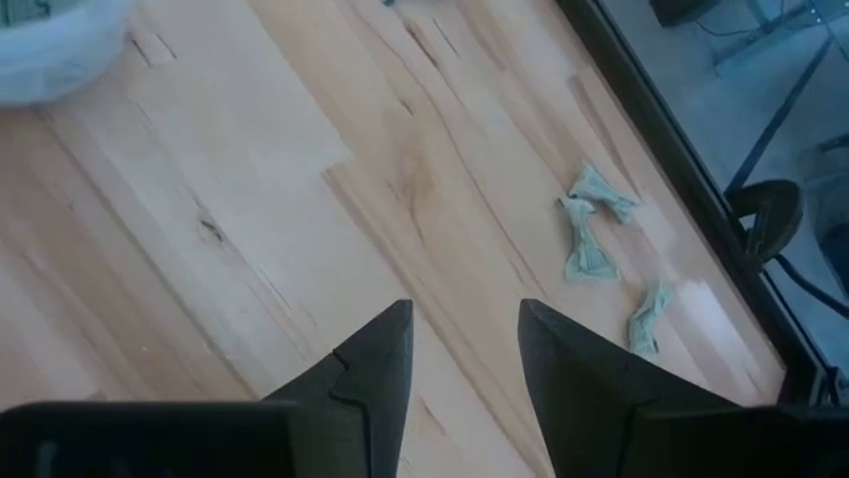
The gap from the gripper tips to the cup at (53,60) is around 0.135 metres.
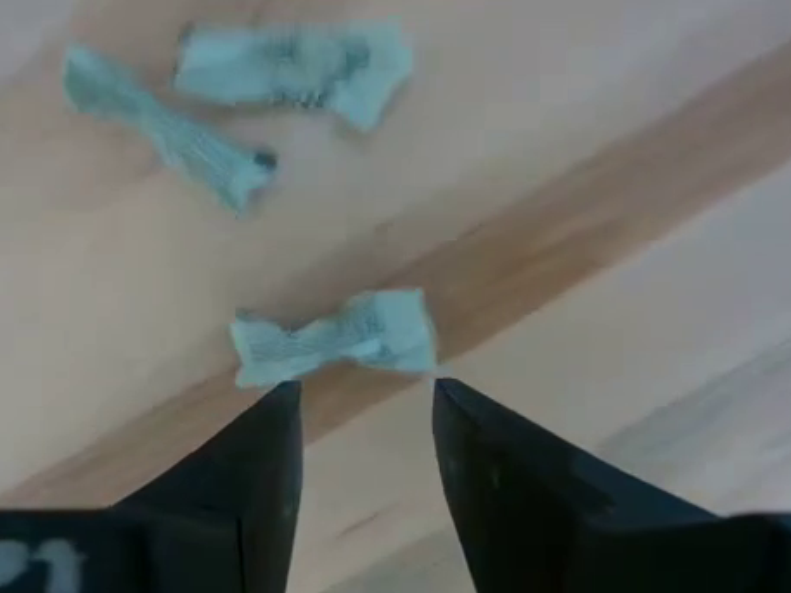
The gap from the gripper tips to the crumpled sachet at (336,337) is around 0.040 metres.
